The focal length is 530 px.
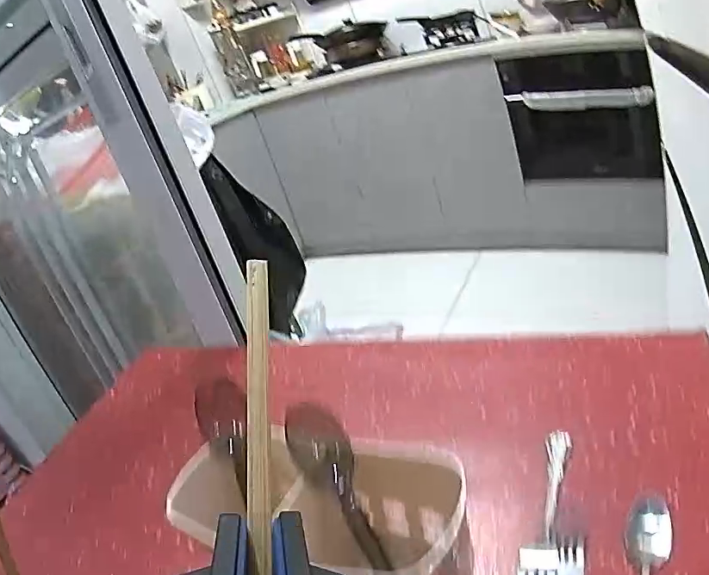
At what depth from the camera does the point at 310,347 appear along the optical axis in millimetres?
639

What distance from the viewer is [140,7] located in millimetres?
2099

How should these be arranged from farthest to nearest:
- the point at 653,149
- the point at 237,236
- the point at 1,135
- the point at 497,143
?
1. the point at 497,143
2. the point at 653,149
3. the point at 237,236
4. the point at 1,135

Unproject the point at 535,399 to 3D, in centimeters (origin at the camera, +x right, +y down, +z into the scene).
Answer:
(16.6, 9.3, 45.3)

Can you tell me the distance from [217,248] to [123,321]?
32.1cm

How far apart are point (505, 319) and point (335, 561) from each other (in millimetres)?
1436

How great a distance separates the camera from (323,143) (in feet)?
6.993

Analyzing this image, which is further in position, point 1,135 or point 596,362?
point 1,135

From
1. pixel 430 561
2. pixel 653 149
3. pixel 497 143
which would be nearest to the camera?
pixel 430 561

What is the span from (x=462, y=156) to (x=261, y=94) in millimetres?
957

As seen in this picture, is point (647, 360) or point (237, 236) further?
point (237, 236)

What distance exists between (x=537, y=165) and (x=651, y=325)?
0.687 meters

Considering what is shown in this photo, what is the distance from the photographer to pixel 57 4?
19.85 inches

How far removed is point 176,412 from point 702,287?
761mm

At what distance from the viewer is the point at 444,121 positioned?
6.110ft

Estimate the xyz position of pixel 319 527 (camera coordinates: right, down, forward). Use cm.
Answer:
(-1.7, 12.9, 26.7)

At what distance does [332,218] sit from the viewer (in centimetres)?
230.6

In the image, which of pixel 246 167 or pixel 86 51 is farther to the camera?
pixel 246 167

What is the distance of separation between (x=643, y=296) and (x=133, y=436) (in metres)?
1.551

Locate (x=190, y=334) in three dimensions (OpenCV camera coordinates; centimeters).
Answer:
(-29.7, 8.2, 93.3)

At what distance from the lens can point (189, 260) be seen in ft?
2.162

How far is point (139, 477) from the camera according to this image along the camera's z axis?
0.490 meters

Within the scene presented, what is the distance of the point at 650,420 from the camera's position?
0.387m
